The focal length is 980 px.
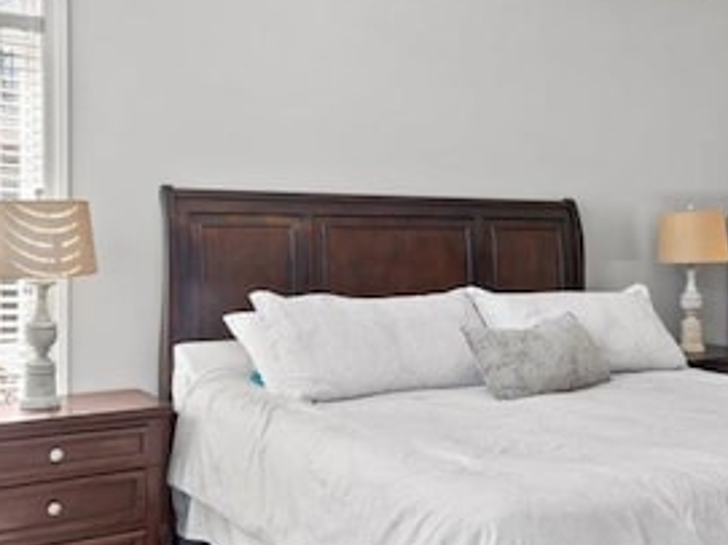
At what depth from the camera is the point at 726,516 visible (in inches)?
80.3

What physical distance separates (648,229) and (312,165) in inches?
78.2

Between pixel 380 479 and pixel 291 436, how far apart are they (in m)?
0.53

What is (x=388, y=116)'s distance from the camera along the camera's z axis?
4342mm

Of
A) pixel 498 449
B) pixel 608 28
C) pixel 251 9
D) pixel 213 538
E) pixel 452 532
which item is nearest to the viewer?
pixel 452 532

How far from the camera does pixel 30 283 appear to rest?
11.1 ft

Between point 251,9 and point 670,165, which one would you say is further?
point 670,165

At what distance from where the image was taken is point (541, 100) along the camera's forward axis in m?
4.76

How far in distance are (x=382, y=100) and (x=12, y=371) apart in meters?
1.88

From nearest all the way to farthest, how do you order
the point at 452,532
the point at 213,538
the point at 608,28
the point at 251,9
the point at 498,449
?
the point at 452,532
the point at 498,449
the point at 213,538
the point at 251,9
the point at 608,28

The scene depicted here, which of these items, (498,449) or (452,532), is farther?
(498,449)

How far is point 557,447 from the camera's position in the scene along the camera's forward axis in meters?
2.45

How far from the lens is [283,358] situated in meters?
3.30

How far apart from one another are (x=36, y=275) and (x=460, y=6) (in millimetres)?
2342

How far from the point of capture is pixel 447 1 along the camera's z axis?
14.7 feet

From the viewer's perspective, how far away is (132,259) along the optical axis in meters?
3.79

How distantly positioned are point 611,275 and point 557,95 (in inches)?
38.4

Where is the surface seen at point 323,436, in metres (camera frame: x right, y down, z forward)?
(-0.10, 0.44, 2.65)

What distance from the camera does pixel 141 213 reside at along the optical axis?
3.81m

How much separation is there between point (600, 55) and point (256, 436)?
9.82ft

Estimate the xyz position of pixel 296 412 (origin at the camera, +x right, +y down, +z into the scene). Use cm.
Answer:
(-19, 41, 295)

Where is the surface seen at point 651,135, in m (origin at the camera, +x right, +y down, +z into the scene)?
(1.54, -0.73, 5.12)
